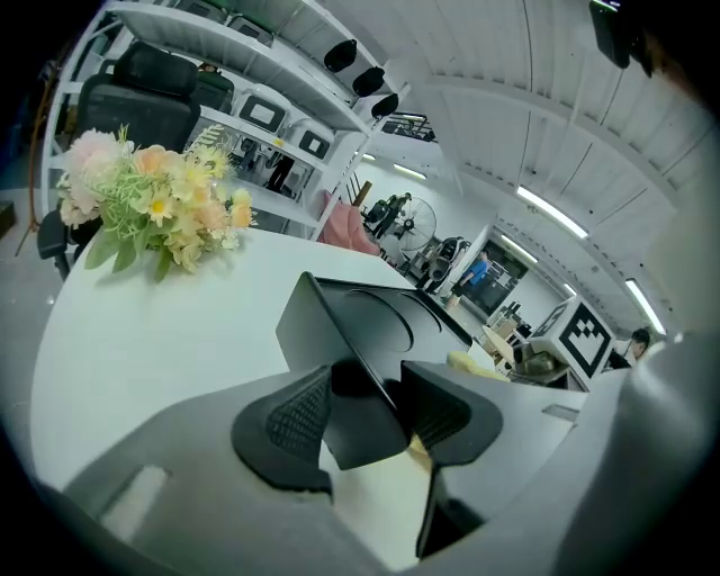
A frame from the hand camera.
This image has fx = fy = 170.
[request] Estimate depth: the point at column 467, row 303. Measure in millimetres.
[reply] Looks like 5701 millimetres.
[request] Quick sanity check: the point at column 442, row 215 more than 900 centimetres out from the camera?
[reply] No.
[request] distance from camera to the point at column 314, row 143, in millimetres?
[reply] The point at column 314, row 143 sits about 1019 millimetres away.
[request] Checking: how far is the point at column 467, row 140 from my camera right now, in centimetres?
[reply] Somewhere near 210.5 centimetres.
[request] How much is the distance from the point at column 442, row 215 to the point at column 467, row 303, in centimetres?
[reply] Just about 347.9 centimetres.
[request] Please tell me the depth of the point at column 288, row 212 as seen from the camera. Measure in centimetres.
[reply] I'd estimate 121.8 centimetres.
